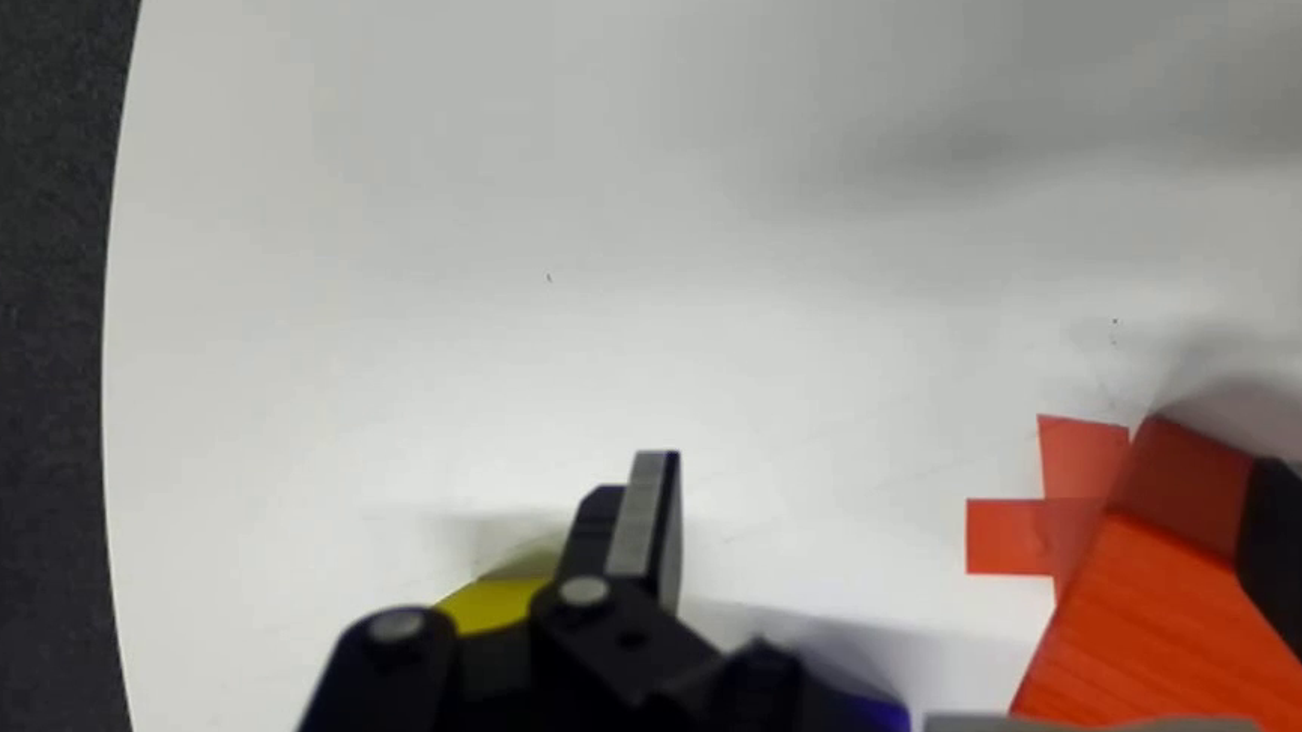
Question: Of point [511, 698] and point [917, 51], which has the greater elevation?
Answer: Point [511, 698].

